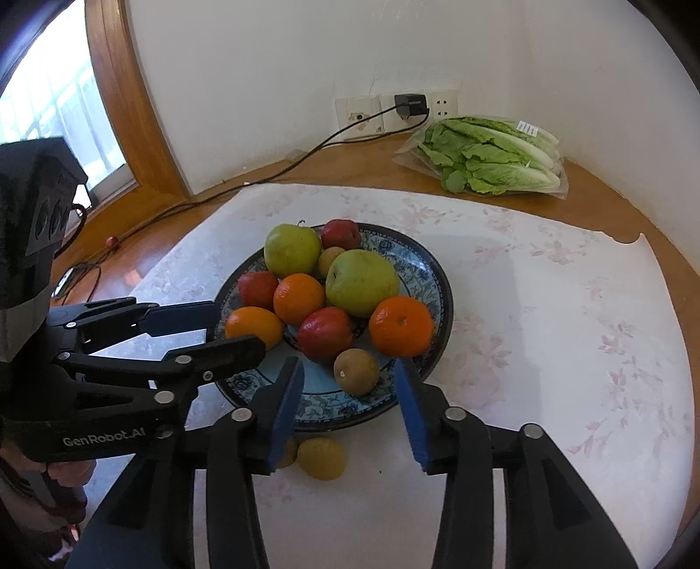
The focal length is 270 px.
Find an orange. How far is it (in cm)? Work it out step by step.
Pixel: (402, 327)
Opposite edges: (368, 326), (433, 326)
Span in the image = 433 − 368 = 65 px
True span ≈ 3.6 cm
Depth = focal length × true span ÷ span in the image = 270 × 3.6 ÷ 65 = 15.0 cm
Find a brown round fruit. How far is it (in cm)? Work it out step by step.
Pixel: (355, 368)
Opposite edges: (334, 372), (378, 372)
Span in the image = 378 − 334 = 44 px
True span ≈ 2.3 cm
Depth = focal length × true span ÷ span in the image = 270 × 2.3 ÷ 44 = 14.1 cm
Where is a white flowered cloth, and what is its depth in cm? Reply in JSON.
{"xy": [567, 338], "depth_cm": 14.3}
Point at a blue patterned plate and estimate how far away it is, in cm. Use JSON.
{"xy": [327, 408], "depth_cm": 14.0}
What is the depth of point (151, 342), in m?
0.20
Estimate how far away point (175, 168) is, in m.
0.41
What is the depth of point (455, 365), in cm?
15.3
